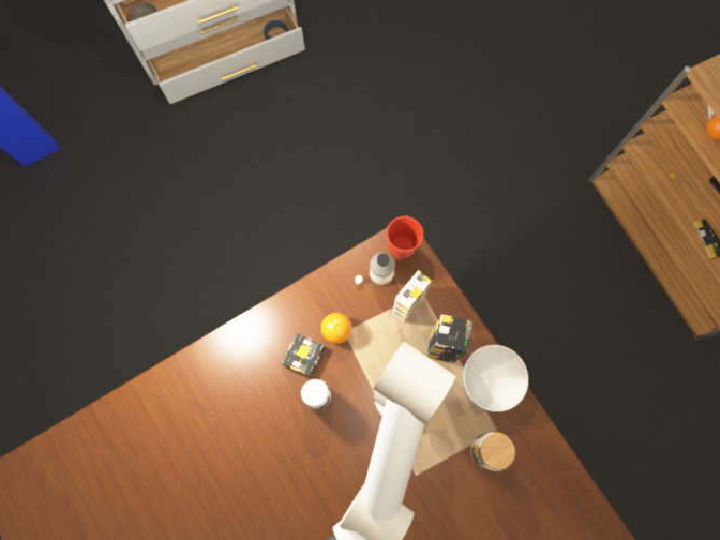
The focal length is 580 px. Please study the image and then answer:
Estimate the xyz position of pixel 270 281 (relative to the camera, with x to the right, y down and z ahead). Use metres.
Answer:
(-0.330, 0.042, 2.170)

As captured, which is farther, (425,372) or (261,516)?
(261,516)

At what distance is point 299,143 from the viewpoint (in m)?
2.331

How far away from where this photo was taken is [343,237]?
87.28 inches

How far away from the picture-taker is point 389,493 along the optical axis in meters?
0.994

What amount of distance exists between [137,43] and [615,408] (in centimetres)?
212.2

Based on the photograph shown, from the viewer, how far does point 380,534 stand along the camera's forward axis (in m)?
1.009

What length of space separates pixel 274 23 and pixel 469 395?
5.984 ft

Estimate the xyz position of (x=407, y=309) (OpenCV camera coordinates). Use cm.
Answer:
(11.0, 9.0, 131.7)

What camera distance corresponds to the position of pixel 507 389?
1.408 metres

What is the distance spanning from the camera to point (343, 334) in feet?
4.585

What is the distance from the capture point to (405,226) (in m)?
1.474

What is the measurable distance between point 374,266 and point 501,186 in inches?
42.31

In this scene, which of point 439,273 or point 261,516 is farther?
point 439,273

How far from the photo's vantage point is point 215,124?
2.356m

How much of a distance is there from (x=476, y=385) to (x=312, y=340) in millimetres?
421

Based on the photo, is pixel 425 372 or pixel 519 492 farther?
pixel 519 492
